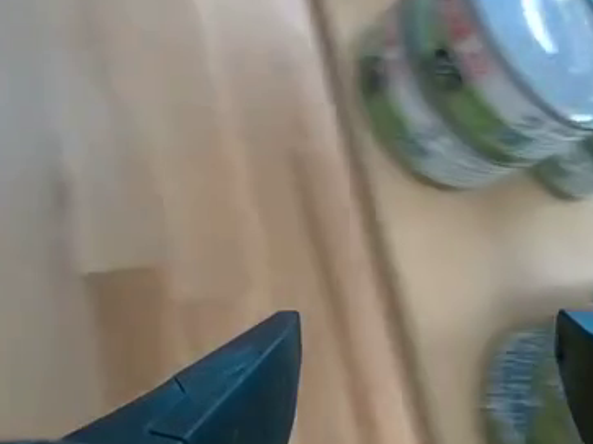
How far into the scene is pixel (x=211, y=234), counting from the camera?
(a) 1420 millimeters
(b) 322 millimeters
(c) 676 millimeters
b
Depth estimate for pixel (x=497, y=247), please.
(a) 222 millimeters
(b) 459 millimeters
a
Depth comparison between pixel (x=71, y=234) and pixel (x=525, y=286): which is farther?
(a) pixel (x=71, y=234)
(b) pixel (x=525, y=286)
a
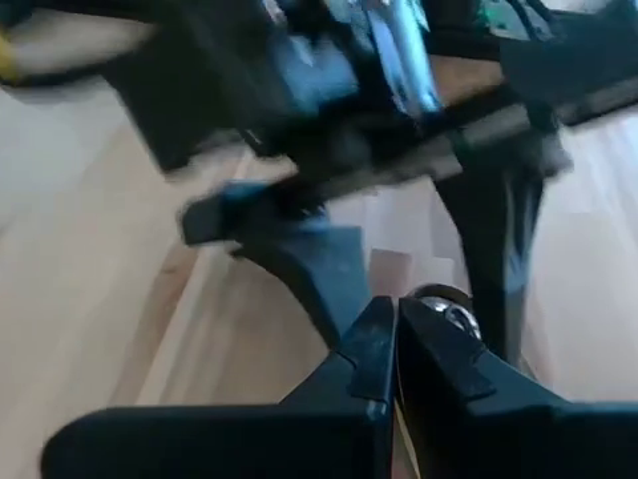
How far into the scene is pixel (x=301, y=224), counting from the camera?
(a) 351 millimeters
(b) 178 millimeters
b
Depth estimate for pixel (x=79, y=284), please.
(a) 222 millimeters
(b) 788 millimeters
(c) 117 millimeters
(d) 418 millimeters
a
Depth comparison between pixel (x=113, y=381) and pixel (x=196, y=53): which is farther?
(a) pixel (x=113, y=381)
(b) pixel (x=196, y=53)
a
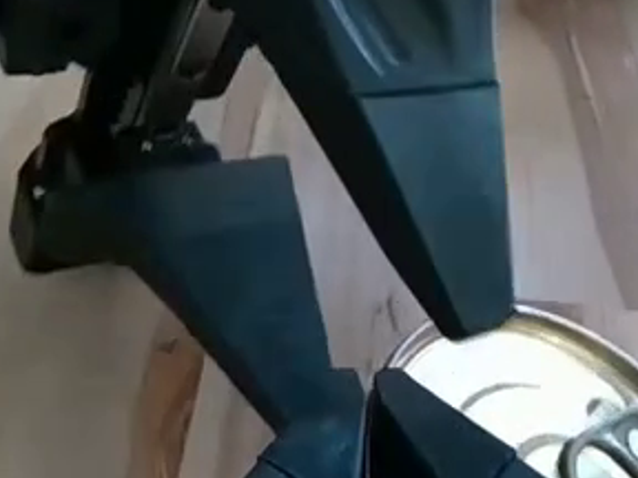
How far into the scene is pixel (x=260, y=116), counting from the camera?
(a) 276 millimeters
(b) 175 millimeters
a
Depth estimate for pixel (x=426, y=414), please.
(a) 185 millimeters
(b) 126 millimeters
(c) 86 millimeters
c
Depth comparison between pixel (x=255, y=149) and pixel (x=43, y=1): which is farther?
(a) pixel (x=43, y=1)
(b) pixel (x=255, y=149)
b
